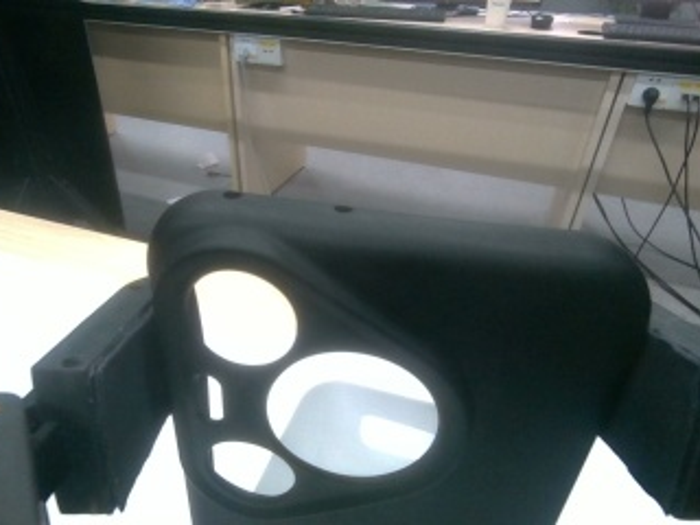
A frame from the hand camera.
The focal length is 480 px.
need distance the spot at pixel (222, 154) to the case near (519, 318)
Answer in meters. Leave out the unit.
2.50
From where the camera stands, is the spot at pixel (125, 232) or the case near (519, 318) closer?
case near (519, 318)
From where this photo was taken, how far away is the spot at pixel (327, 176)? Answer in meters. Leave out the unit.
2.28
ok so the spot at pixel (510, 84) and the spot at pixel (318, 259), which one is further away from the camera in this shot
spot at pixel (510, 84)
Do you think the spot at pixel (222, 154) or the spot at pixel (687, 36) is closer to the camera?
spot at pixel (687, 36)
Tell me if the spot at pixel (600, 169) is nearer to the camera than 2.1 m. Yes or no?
Yes
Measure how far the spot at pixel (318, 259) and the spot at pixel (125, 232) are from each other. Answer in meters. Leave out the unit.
1.68
